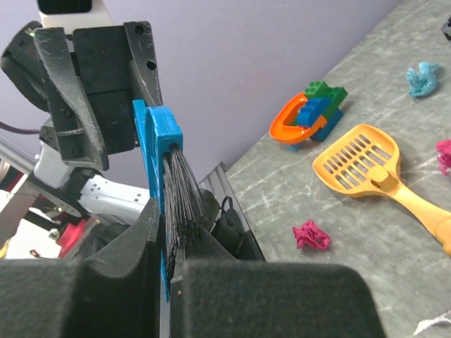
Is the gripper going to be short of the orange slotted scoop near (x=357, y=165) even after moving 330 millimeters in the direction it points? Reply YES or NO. NO
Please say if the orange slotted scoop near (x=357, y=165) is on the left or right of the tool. right
